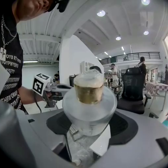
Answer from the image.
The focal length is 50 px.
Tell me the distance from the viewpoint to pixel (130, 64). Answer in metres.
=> 3.692
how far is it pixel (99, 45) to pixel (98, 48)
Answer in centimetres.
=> 49.8
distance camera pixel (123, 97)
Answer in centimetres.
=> 91.1
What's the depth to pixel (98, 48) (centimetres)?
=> 589.0
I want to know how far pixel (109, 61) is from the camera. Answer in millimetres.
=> 5659
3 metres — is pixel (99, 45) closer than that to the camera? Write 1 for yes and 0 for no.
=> 0
